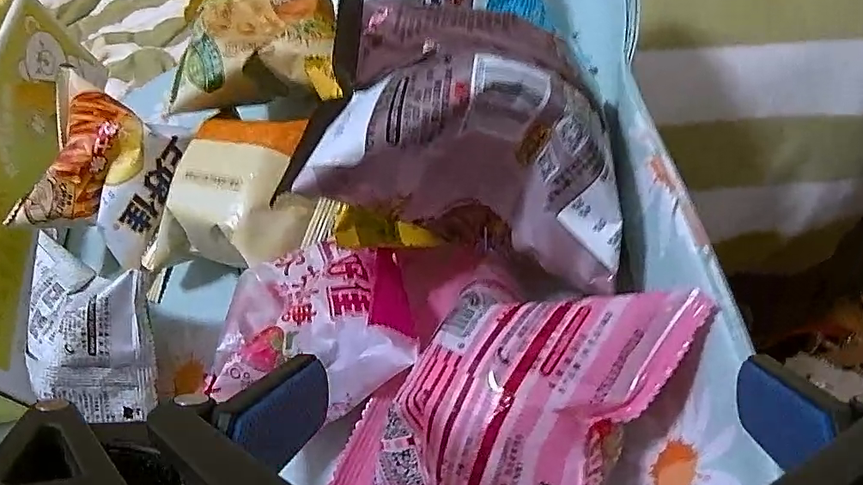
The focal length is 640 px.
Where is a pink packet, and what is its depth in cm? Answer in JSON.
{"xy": [496, 439], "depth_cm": 17.0}
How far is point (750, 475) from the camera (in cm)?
16.3
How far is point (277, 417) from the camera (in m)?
0.107
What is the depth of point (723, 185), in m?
0.590
